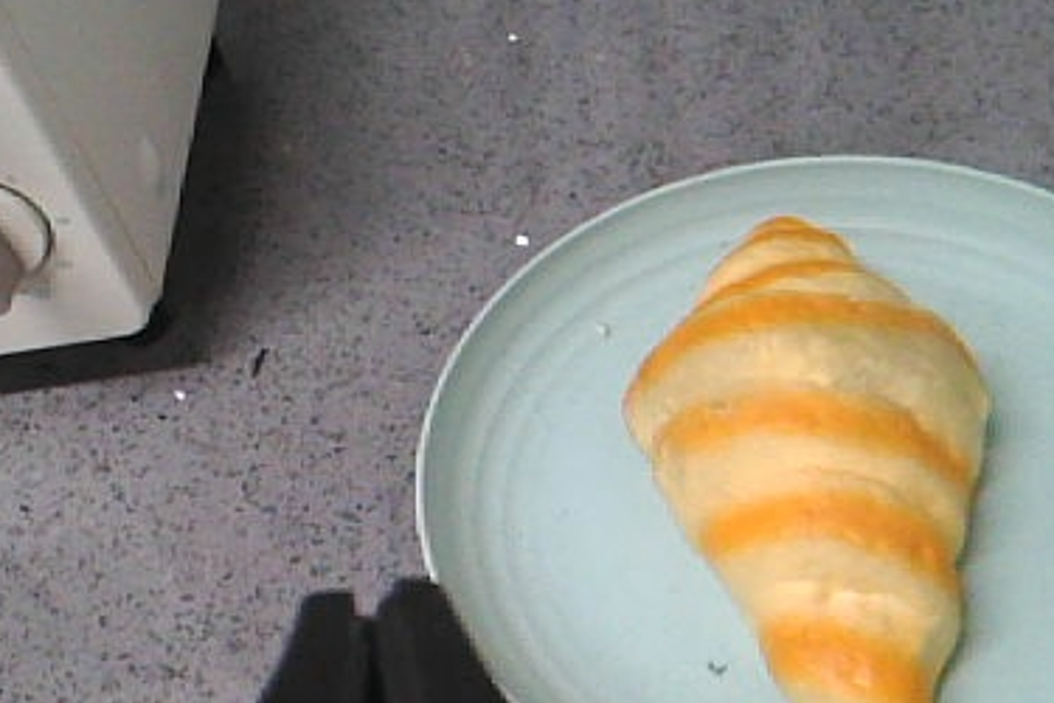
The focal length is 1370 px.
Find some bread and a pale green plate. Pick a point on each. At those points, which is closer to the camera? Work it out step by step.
Bread: at (816, 473), depth ≈ 30.9 cm
Pale green plate: at (569, 575), depth ≈ 35.3 cm
Compare the depths: 30.9 < 35.3
Answer: bread
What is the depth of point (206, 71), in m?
0.556
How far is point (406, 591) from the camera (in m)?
0.111
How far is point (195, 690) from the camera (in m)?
0.364
